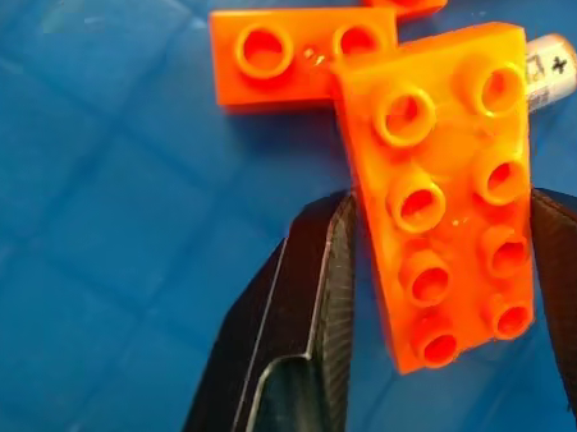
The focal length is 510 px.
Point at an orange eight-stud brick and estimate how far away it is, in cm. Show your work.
Pixel: (456, 191)
Edge pixels: (423, 40), (491, 339)
Size in pixels = sqrt((491 - 423)^2 + (339 - 40)^2) = 307 px
Physical size: about 5.8 cm
Depth = focal length * physical size / size in pixels = 510 * 5.8 / 307 = 9.6 cm
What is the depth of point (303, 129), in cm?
10.1
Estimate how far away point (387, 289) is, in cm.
9.3
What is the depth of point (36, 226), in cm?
9.1
